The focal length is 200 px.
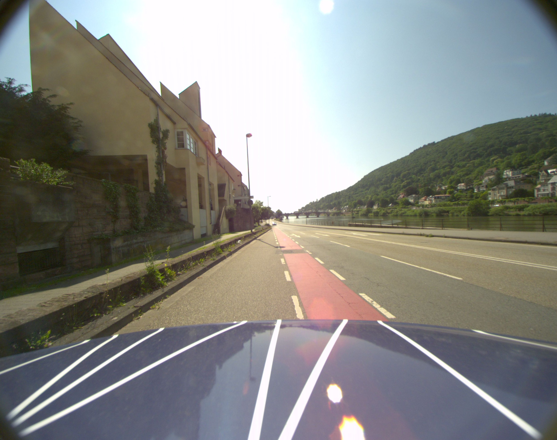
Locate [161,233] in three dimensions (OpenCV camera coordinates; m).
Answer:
(-6.31, 0.59, 10.50)

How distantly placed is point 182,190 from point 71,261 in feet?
59.1

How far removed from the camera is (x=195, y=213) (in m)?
15.9

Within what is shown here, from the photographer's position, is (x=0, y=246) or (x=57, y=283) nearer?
(x=0, y=246)

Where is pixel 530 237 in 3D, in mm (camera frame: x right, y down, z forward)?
(14548, 875, 11347)

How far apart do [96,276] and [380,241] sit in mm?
14771

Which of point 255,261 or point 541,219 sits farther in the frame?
point 541,219

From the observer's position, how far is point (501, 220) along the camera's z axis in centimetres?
1455

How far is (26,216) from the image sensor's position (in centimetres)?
473

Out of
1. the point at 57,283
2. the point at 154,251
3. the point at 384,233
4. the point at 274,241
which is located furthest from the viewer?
the point at 384,233

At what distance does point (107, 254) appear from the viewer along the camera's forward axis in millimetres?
6884

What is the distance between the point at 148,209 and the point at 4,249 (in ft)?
20.8

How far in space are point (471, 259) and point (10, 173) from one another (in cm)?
1445

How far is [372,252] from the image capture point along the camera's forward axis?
30.7 ft

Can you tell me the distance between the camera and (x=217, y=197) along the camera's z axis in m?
24.4

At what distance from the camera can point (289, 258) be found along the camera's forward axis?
28.0ft

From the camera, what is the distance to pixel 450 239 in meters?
13.7

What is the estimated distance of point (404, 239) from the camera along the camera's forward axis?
14.6 m

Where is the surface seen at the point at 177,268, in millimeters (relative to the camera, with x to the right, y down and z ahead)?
(-2862, 1313, 5501)

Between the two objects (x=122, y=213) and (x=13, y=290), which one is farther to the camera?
(x=122, y=213)

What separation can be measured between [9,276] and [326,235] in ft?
61.7

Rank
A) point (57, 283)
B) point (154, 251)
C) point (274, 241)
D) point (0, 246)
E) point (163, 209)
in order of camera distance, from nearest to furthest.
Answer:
point (0, 246) < point (57, 283) < point (154, 251) < point (163, 209) < point (274, 241)

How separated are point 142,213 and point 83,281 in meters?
5.48
